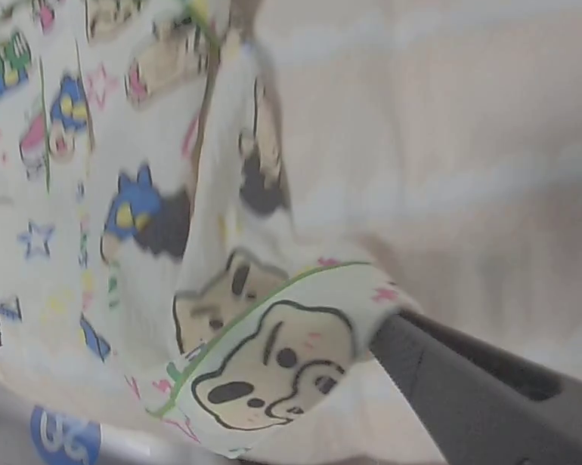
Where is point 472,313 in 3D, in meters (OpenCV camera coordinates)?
(0.071, 0.033, 0.158)

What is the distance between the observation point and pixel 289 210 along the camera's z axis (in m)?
0.172

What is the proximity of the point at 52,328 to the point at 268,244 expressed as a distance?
0.429ft

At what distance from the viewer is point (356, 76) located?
17.1 centimetres

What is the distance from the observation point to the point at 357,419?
158mm

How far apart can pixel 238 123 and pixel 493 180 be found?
0.354 feet

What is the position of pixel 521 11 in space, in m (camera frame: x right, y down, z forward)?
(0.111, -0.090, 0.155)

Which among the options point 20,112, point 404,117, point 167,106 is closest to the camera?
point 167,106

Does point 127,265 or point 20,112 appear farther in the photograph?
point 20,112

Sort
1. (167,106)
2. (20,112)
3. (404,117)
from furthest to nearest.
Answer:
1. (20,112)
2. (404,117)
3. (167,106)

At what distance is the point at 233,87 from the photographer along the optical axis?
155 millimetres

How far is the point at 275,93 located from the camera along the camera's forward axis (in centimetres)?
17.6

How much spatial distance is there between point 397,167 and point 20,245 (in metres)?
0.204

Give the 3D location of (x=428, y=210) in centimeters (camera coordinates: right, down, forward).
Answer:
(5.6, -0.7, 16.3)

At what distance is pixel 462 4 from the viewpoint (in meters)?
0.160

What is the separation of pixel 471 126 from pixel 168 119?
0.414ft

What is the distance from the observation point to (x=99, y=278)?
17.4cm

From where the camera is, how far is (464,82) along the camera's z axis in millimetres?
161

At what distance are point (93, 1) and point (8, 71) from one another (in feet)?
0.309

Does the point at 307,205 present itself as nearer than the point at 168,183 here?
No

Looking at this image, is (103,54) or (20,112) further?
(20,112)

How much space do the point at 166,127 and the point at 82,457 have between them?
1.267 ft

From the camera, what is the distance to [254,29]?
6.95 inches
